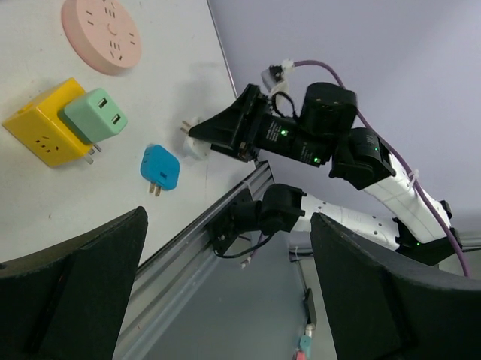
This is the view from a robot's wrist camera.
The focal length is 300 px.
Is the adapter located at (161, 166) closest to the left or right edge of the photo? left
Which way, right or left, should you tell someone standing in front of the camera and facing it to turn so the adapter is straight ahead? right
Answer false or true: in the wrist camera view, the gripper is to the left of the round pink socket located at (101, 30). false
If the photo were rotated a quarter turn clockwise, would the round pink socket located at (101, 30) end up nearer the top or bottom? top
